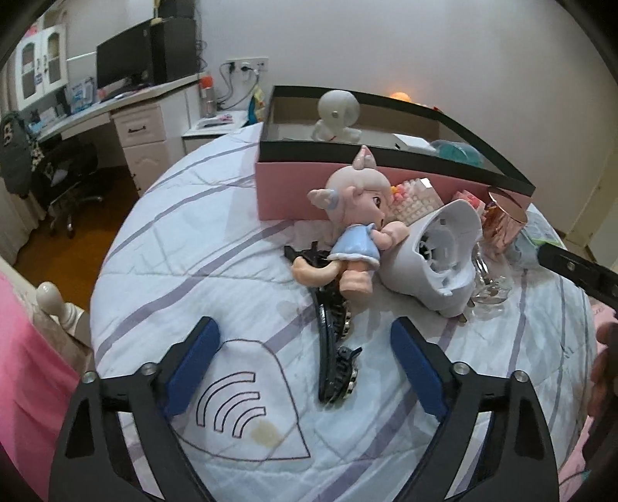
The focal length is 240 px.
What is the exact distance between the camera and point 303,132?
280 mm

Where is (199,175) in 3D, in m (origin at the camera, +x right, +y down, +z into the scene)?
(-0.098, -0.074, 0.200)

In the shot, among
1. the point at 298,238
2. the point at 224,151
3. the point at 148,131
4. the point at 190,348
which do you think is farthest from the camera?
the point at 148,131

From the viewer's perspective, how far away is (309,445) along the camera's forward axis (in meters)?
0.075

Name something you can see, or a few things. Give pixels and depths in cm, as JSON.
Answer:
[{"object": "white fan-like shell", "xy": [440, 251], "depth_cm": 12.0}, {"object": "black hair clip", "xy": [331, 340], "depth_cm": 10.3}, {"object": "blue dress", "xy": [357, 228], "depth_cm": 11.7}]

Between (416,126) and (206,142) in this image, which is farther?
(206,142)

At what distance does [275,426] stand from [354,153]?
15.2cm

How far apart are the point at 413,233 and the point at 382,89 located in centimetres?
139.5

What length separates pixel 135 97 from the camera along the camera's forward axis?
673 millimetres

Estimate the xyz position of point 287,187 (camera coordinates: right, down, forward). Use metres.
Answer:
(-0.010, -0.043, 0.149)

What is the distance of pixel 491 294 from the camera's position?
12.5 cm

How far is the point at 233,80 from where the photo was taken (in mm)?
1075

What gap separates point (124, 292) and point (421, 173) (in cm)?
21.1

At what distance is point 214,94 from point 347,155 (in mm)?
1371

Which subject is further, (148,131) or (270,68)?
(270,68)

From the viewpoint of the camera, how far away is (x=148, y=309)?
4.28 inches

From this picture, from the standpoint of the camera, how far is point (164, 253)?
135mm

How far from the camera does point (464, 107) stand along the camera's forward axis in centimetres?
102.8
